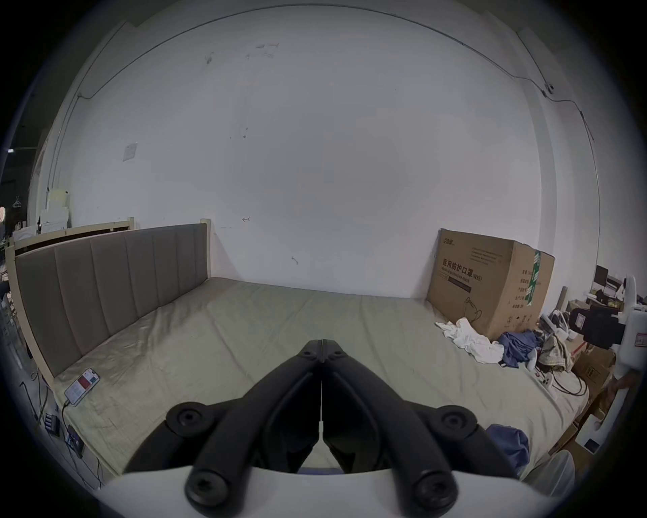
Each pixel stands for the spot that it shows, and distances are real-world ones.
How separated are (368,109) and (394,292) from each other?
48.58 inches

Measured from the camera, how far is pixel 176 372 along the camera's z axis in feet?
1.211

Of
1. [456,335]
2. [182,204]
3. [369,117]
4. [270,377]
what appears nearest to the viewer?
[270,377]

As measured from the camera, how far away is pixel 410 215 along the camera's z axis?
43.90 inches

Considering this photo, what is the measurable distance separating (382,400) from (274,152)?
1247 mm

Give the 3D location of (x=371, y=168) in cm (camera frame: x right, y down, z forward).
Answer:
(28.9, -55.7, 105.6)

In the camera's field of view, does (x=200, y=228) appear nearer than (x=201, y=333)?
No

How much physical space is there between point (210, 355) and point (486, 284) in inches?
44.79

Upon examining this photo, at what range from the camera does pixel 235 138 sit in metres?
1.002

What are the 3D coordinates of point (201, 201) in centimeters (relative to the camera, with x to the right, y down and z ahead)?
(-81.8, -39.2, 108.1)

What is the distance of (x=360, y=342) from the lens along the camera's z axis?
670mm

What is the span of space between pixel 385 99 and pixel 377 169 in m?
0.542

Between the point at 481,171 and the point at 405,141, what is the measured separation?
683 millimetres

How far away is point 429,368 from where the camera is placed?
1.714 feet

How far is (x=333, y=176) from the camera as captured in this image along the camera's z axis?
1069 millimetres

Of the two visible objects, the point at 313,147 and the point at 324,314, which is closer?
the point at 324,314

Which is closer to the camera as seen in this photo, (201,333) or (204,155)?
(201,333)

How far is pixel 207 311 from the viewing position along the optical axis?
2.383ft

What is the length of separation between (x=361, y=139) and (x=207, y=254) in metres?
1.227

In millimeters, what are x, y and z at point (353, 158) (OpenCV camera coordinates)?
(182, -611, 1044)

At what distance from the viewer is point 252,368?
0.471m

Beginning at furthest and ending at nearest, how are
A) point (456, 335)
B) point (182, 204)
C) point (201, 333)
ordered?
point (182, 204), point (456, 335), point (201, 333)

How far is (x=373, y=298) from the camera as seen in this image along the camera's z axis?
114.3 cm
